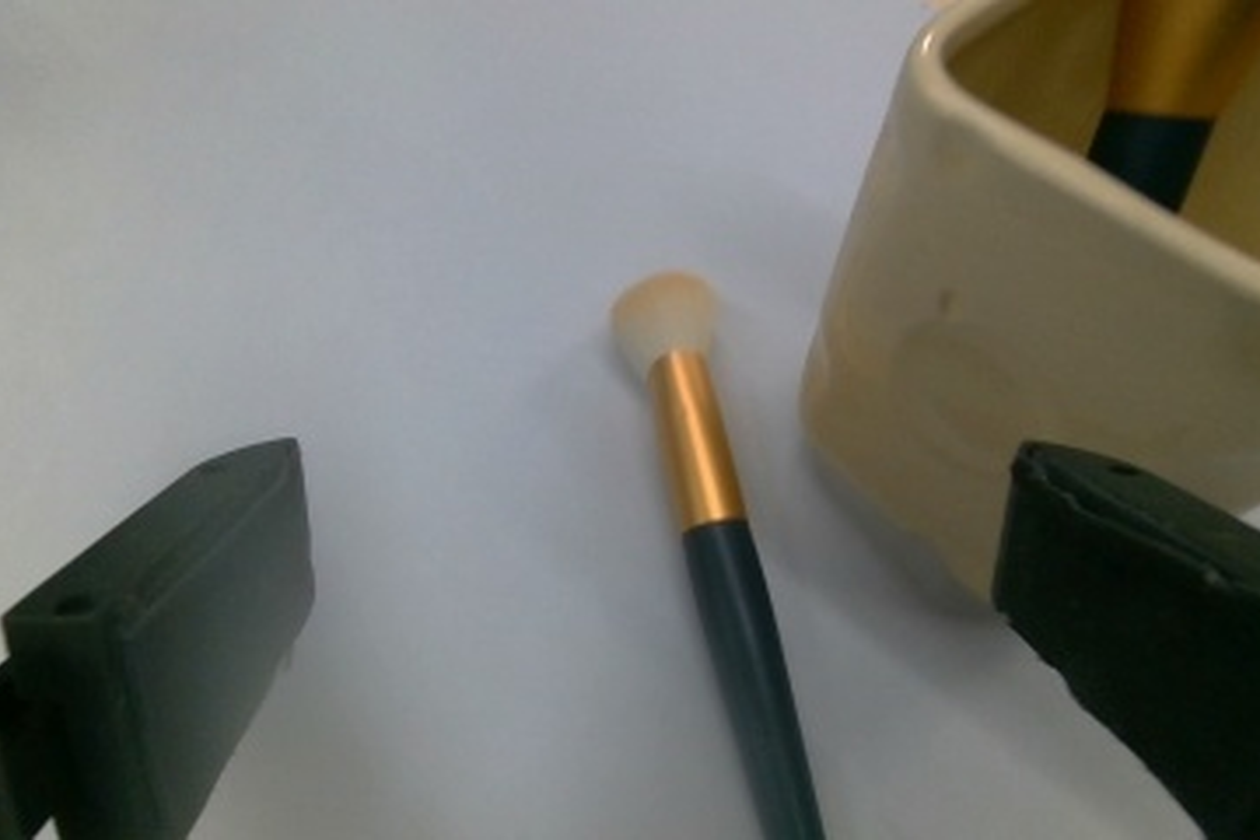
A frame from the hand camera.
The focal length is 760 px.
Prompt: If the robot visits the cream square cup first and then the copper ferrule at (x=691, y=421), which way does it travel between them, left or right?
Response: left

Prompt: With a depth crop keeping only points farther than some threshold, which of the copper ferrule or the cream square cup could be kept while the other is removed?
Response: the copper ferrule

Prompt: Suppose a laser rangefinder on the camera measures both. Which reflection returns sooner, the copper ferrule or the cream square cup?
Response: the cream square cup

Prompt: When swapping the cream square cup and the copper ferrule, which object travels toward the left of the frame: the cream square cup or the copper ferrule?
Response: the cream square cup

